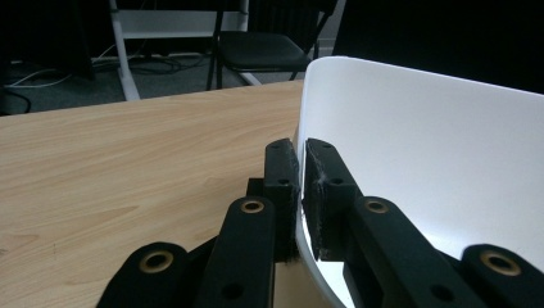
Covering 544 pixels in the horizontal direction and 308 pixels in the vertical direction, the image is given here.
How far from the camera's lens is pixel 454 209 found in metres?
0.23

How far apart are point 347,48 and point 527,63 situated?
0.72m

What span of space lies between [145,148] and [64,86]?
158.6cm

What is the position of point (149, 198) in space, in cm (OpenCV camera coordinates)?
(-11.5, 4.1, 26.1)

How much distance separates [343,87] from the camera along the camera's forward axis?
7.67 inches

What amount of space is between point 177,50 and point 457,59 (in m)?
1.71

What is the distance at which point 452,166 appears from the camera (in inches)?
8.65

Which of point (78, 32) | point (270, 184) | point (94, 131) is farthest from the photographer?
point (78, 32)

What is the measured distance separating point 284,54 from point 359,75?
99.1 centimetres

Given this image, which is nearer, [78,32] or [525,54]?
[525,54]

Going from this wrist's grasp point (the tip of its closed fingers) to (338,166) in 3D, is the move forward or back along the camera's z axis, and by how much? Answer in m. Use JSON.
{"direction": "back", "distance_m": 0.029}

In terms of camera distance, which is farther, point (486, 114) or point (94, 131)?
point (94, 131)

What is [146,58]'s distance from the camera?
74.05 inches

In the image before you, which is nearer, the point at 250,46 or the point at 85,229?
the point at 85,229

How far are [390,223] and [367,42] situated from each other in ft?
4.36

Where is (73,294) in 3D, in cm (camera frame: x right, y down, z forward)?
(-13.4, 9.5, 18.7)

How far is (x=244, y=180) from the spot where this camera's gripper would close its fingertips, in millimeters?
187

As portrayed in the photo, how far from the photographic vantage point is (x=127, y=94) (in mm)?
1471

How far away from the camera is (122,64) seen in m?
1.57

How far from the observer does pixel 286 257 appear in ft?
0.26

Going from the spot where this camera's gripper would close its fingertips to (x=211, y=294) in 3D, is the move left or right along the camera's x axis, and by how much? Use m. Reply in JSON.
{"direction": "left", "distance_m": 0.020}

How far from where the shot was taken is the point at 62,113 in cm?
34.5

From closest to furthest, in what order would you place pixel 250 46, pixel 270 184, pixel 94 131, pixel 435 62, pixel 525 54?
pixel 270 184
pixel 94 131
pixel 525 54
pixel 435 62
pixel 250 46

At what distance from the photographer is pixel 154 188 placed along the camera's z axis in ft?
0.89

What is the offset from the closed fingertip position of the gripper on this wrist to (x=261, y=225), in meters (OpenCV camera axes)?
(-0.012, 0.009, -0.050)

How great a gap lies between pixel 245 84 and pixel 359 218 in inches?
69.94

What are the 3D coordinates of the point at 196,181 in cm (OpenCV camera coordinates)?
(-7.7, 2.8, 28.6)
